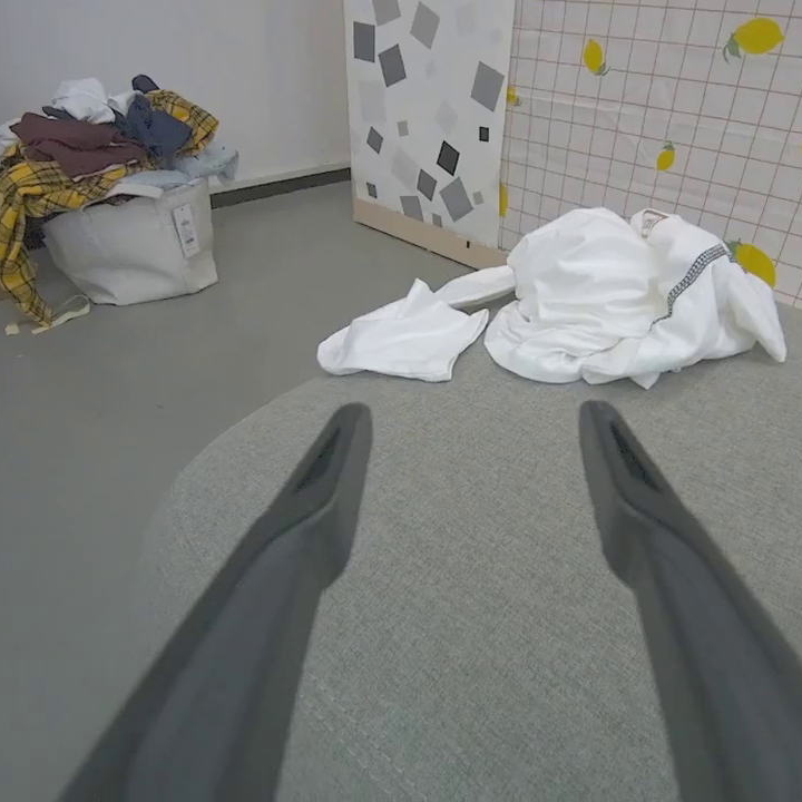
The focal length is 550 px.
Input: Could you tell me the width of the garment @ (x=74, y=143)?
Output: Approx. 10.8 cm.
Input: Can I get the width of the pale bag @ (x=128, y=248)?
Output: Approx. 22.9 cm.
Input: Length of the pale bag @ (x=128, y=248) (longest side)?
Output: Approx. 35.2 cm.
